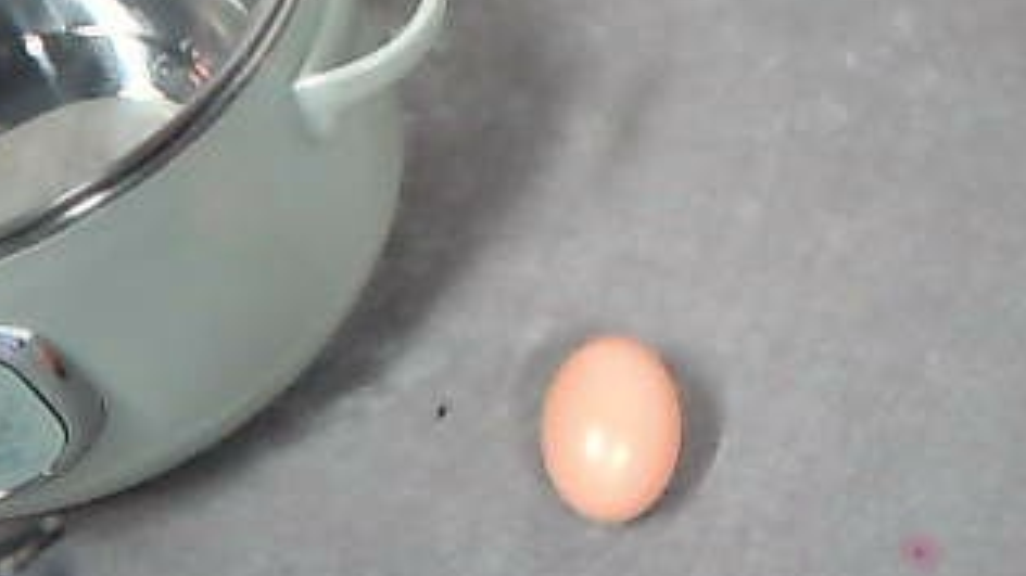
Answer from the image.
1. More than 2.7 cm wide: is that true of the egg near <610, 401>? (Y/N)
Y
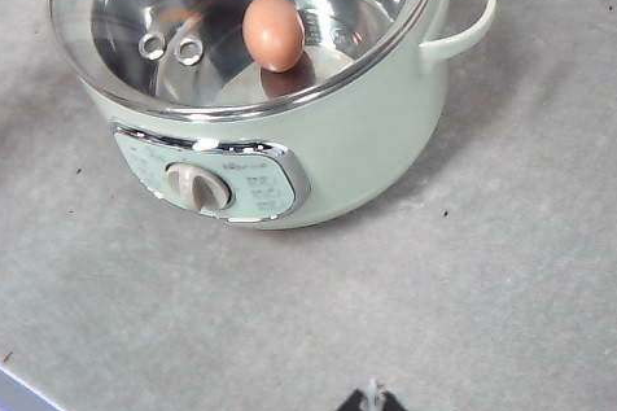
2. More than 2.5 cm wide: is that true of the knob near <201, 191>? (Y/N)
Y
